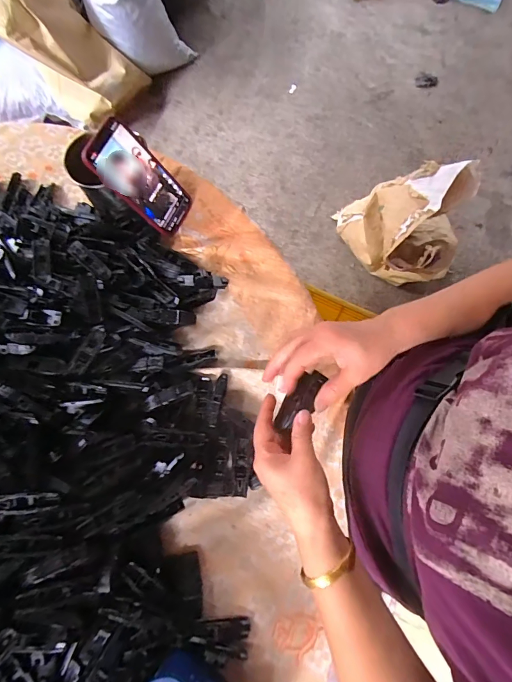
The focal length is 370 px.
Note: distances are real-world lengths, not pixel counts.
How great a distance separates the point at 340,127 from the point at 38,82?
1080 millimetres

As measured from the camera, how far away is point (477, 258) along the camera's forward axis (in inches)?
53.86

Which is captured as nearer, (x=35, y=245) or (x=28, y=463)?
(x=28, y=463)

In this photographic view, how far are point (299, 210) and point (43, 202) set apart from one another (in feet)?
3.274

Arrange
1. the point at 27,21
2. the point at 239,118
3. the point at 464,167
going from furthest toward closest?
the point at 239,118, the point at 27,21, the point at 464,167

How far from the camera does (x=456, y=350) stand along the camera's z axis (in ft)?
1.206

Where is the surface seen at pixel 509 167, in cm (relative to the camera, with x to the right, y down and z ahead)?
(99.3, -68.0, 144.2)

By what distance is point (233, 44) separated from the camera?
55.32 inches

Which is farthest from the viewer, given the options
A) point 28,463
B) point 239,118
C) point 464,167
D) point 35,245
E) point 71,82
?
point 239,118

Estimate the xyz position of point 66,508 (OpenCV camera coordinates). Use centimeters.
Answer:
(-21.8, 19.3, 42.4)

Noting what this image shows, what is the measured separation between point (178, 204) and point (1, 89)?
1.241 meters

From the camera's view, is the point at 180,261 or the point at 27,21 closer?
the point at 180,261

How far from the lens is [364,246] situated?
4.048ft

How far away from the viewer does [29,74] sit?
4.060 ft

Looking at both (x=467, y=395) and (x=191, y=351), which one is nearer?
(x=467, y=395)

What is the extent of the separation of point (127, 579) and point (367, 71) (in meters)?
1.827

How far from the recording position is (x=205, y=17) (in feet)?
4.541

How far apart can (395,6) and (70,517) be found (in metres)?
2.037

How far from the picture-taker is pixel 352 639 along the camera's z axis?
0.297 meters

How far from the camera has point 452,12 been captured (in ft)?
5.091

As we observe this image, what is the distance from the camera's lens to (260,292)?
0.549 m

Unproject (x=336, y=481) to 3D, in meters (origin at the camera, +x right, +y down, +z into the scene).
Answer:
(0.106, 0.185, 0.486)

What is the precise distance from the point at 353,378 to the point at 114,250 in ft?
1.257
